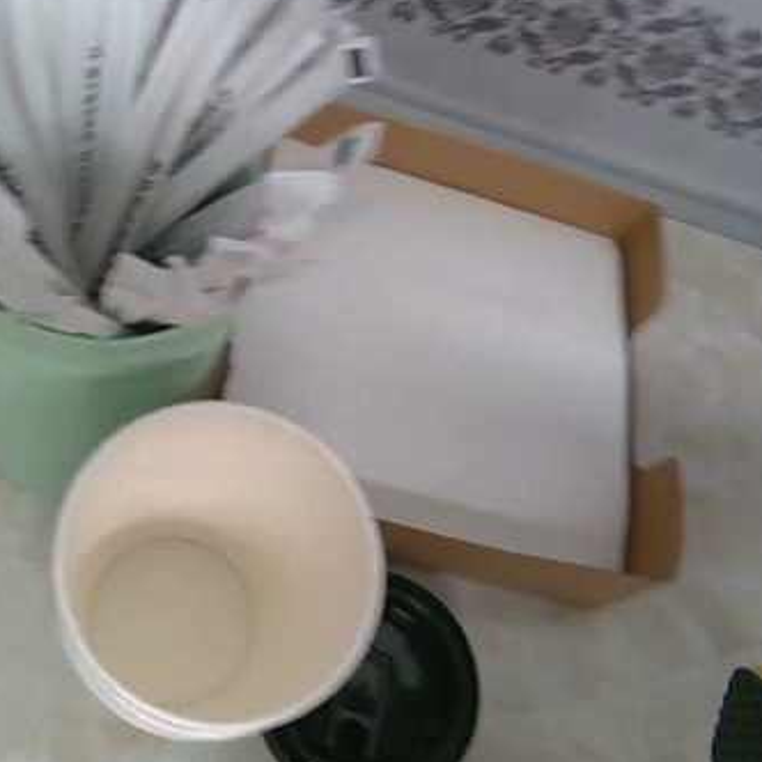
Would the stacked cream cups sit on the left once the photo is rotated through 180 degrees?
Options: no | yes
no
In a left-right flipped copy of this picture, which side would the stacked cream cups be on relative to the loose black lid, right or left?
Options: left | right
right
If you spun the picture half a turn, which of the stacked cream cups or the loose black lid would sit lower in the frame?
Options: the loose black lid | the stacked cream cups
the stacked cream cups
